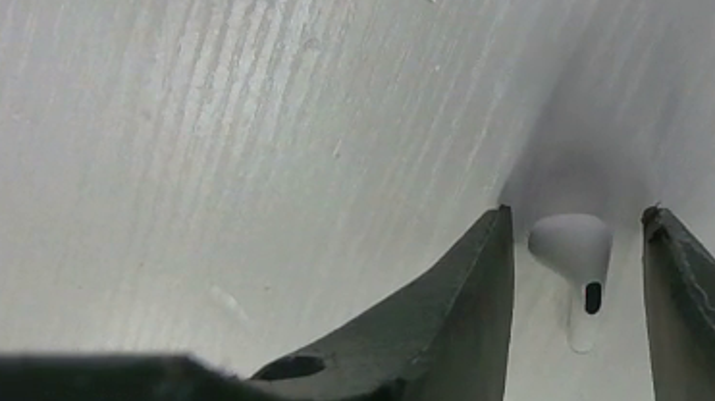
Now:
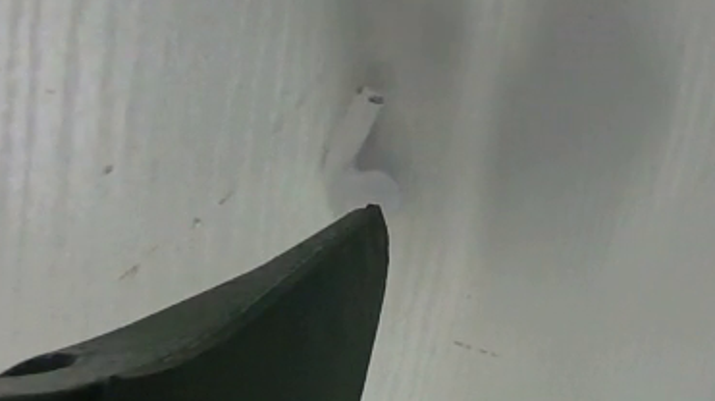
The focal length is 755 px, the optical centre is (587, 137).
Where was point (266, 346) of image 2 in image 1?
on the gripper
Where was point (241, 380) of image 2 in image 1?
on the gripper
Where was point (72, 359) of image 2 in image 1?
on the gripper
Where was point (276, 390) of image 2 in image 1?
on the gripper
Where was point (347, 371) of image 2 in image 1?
on the gripper
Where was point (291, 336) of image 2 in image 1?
on the gripper
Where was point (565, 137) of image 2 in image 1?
out of view
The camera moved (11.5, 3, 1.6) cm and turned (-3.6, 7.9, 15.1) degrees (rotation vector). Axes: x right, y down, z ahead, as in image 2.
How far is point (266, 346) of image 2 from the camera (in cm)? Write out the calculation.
Same point in image 1: it moves with the camera, so can't triangulate
Depth ~ 9.2 cm
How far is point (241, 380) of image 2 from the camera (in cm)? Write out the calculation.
Same point in image 1: it moves with the camera, so can't triangulate
Depth ~ 8.6 cm
